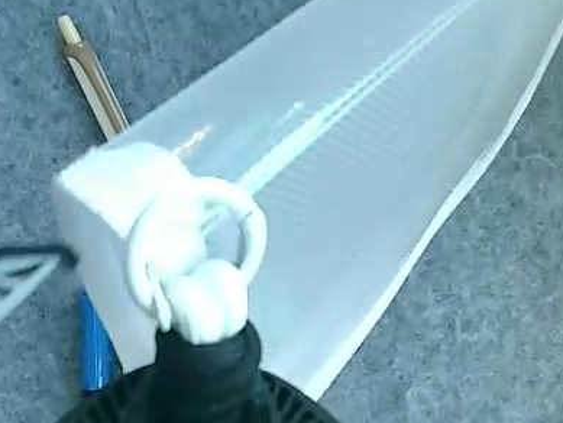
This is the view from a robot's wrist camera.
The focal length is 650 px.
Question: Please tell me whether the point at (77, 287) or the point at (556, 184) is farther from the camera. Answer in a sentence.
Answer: Ranking the point at (77, 287) and the point at (556, 184) by depth, the farther comes out as the point at (556, 184).

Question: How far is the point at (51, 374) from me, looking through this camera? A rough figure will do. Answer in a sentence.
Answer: The camera is separated from the point at (51, 374) by 26 centimeters.

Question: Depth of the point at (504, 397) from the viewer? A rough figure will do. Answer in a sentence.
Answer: Along the camera's viewing axis, the point at (504, 397) is 30 centimeters out.

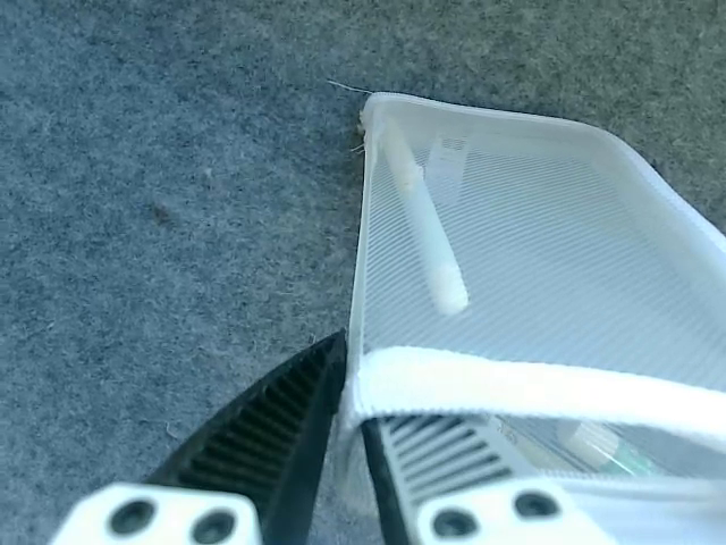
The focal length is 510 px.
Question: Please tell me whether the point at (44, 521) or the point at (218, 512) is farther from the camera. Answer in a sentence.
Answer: Ranking the point at (44, 521) and the point at (218, 512) by depth, the farther comes out as the point at (44, 521).

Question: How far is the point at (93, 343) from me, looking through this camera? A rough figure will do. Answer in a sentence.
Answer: The camera is separated from the point at (93, 343) by 25 centimeters.

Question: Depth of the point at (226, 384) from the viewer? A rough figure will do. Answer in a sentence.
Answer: Along the camera's viewing axis, the point at (226, 384) is 25 centimeters out.

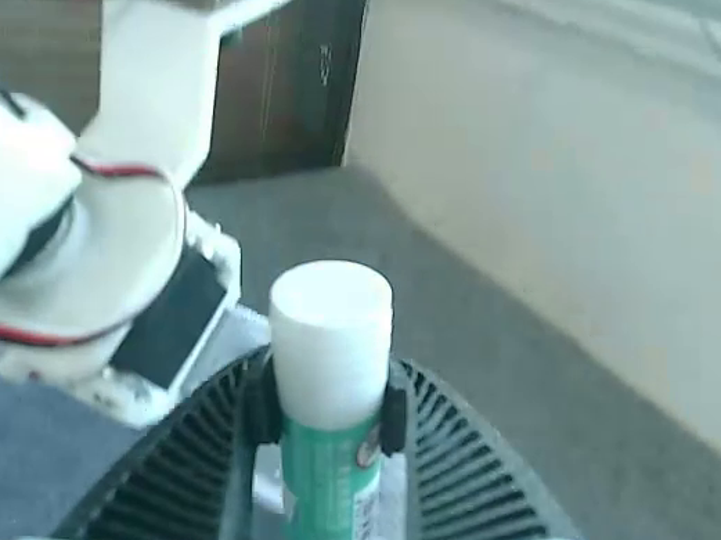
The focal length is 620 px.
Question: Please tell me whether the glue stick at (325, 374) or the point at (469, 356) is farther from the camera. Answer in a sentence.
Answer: Ranking the glue stick at (325, 374) and the point at (469, 356) by depth, the farther comes out as the point at (469, 356).

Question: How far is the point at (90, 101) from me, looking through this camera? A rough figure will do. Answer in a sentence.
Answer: The camera is separated from the point at (90, 101) by 62 centimeters.

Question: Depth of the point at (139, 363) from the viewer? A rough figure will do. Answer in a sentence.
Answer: Along the camera's viewing axis, the point at (139, 363) is 14 centimeters out.

